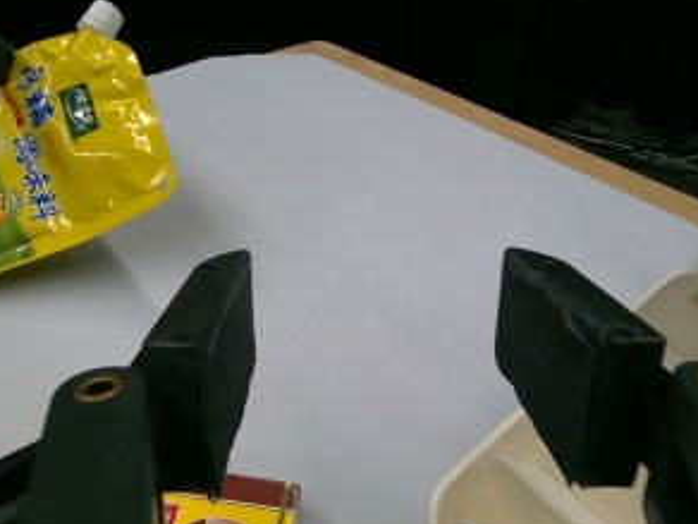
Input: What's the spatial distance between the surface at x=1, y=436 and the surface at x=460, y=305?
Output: roughly 256 mm
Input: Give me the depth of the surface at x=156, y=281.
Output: roughly 327 mm
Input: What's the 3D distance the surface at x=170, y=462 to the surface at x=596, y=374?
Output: roughly 59 mm
